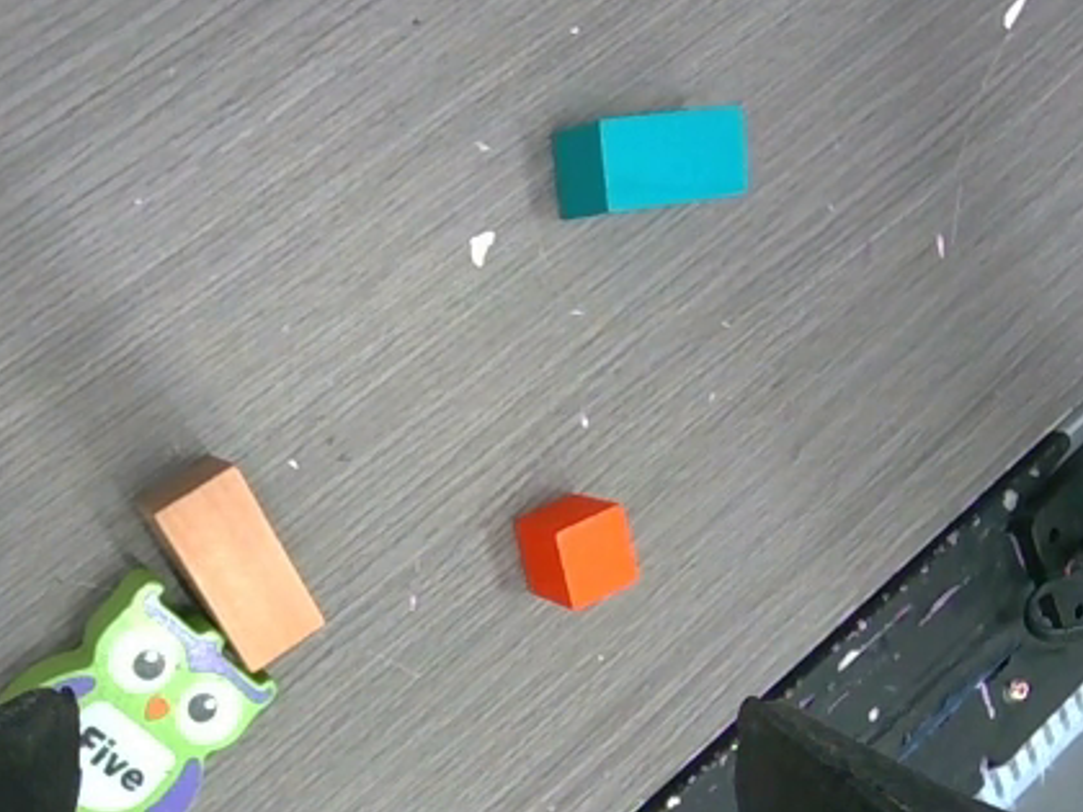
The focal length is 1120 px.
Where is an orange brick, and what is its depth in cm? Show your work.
Pixel: (571, 532)
Endpoints: (524, 565), (631, 536)
Size in the image = √((631 - 524)² + (565 - 536)²) = 111 px
Real size ≈ 3.3 cm
Distance = focal length × real size / size in the image = 1120 × 3.3 / 111 = 33.3 cm
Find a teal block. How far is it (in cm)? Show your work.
Pixel: (645, 158)
Endpoints: (555, 172), (747, 150)
Size in the image = √((747 - 555)² + (172 - 150)²) = 193 px
Real size ≈ 5.6 cm
Distance = focal length × real size / size in the image = 1120 × 5.6 / 193 = 32.5 cm
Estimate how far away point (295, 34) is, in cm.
28.6
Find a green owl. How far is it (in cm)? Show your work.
Pixel: (168, 697)
Endpoints: (55, 654), (194, 793)
Size in the image = √((194 - 55)² + (793 - 654)²) = 197 px
Real size ≈ 5.1 cm
Distance = focal length × real size / size in the image = 1120 × 5.1 / 197 = 29.0 cm
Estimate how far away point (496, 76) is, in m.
0.311
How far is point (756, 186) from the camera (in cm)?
35.7
